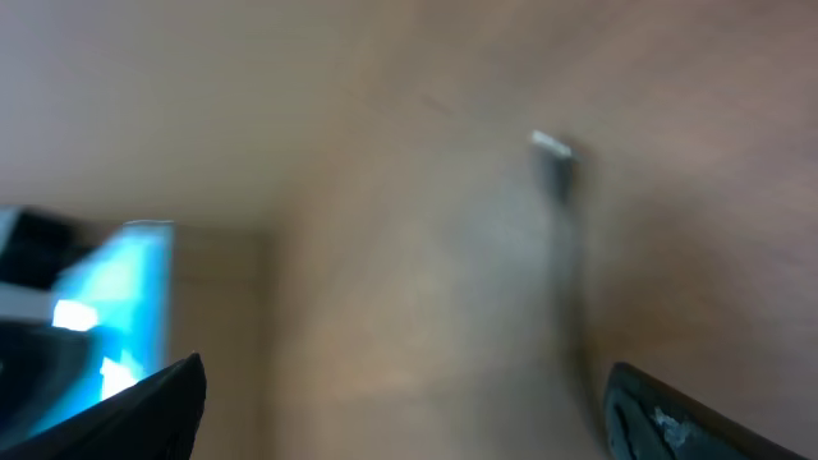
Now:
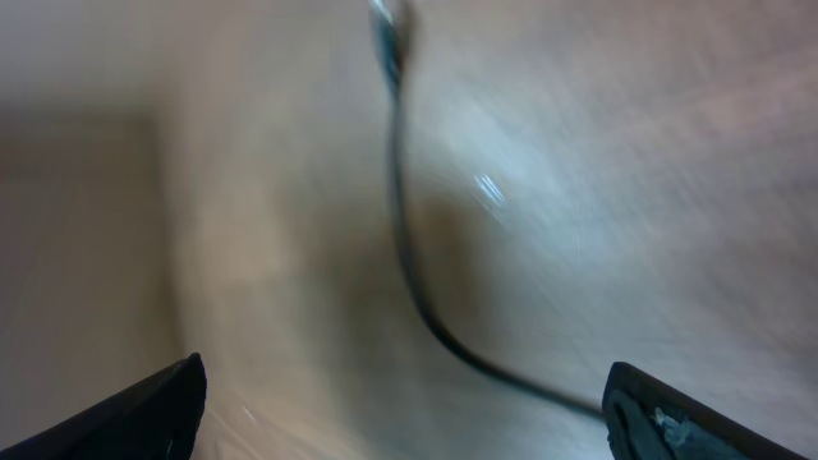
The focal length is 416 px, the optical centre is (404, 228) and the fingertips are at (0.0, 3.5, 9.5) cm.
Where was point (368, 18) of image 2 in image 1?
[531, 154]
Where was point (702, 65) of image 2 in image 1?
out of view
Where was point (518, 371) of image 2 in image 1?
out of view
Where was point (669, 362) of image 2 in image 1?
out of view
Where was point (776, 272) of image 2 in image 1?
out of view
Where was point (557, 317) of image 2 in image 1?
out of view
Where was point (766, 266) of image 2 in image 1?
out of view
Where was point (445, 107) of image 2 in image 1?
[625, 232]
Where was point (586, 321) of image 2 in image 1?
out of view
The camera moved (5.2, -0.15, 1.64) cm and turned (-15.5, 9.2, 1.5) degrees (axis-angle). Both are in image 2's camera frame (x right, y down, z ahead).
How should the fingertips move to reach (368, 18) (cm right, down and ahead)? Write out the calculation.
Same point in image 1: (531, 154)
Lens distortion: small
With the camera's turn undone = (531, 154) rotated by (15.5, -9.2, -1.5) degrees = (465, 31)
Parallax in x = 465 − 368 = 97 px
Pixels from centre = 465 − 404 = 61 px
Depth = (focal length × move right − pixels from centre × move ahead) ÷ parallax = (416 × 5.2 − 61 × 1.64) ÷ 97 = (2163.2 − 100.04) ÷ 97 = 2063.16 ÷ 97 = 21.3 cm
Right of the camera = (x − centre x) × depth ÷ focal length = (368 − 404) × 21.3 ÷ 416 = -1.8 cm
Down from the camera = (y − centre y) × depth ÷ focal length = (18 − 228) × 21.3 ÷ 416 = -10.8 cm
Offset = (right, down, depth) − fingertips = (-1.8, -10.8, 21.3) − (0.0, 3.5, 9.5) = (-1.8, -14.3, 11.8) cm
Between the fingers? no
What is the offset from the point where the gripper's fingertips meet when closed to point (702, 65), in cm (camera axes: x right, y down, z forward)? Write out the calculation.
Same point in image 1: out of view, so can't triangulate
Depth by eye ≈ 10.9 cm
Right of the camera = (x − centre x) × depth ÷ focal length = (702 − 404) × 10.9 ÷ 416 = 7.8 cm
Down from the camera = (y − centre y) × depth ÷ focal length = (65 − 228) × 10.9 ÷ 416 = -4.3 cm
Offset = (right, down, depth) − fingertips = (7.8, -4.3, 10.9) − (0.0, 3.5, 9.5) = (7.8, -7.8, 1.4) cm
Between the fingers? no
